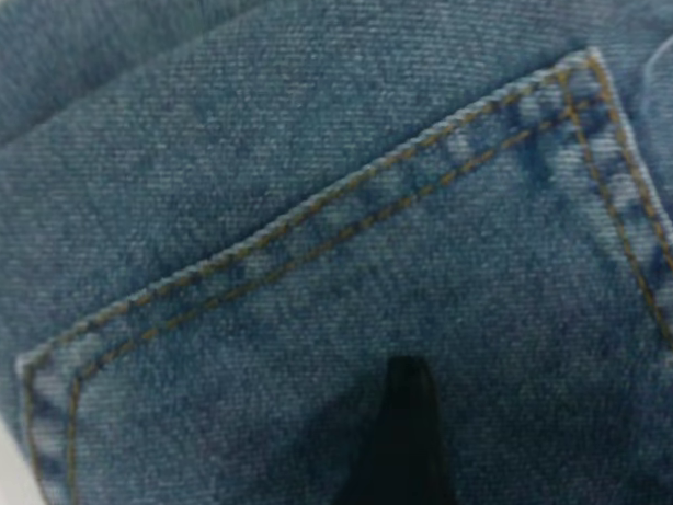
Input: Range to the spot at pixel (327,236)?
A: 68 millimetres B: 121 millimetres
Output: B: 121 millimetres
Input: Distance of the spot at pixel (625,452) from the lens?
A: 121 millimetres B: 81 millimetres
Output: A: 121 millimetres
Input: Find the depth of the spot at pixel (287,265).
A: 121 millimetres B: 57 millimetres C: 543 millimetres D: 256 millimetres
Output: A: 121 millimetres
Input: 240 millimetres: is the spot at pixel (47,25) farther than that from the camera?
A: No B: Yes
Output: A: No
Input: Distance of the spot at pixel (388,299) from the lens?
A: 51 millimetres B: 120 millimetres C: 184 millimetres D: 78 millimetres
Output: B: 120 millimetres
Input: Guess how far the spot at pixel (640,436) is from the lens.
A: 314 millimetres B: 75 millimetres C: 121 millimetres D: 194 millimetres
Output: C: 121 millimetres
